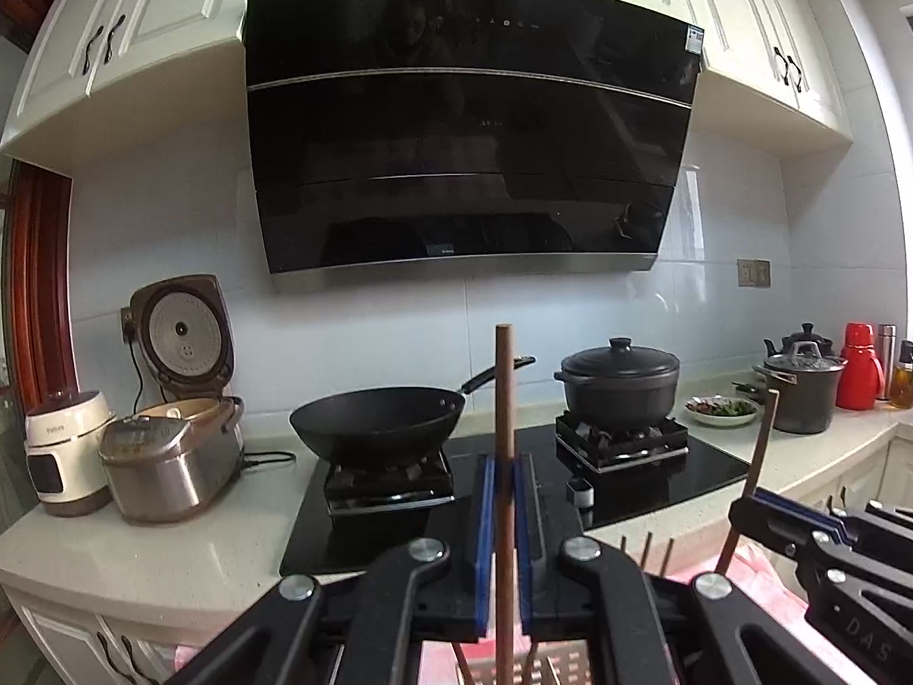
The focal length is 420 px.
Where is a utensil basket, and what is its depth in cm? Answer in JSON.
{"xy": [565, 680], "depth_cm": 28.8}
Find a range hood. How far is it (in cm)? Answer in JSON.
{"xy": [473, 120], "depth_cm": 68.0}
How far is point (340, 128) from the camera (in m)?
0.621
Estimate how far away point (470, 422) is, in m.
1.010
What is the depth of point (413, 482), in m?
0.649
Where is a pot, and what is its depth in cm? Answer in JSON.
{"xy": [617, 385], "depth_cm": 70.7}
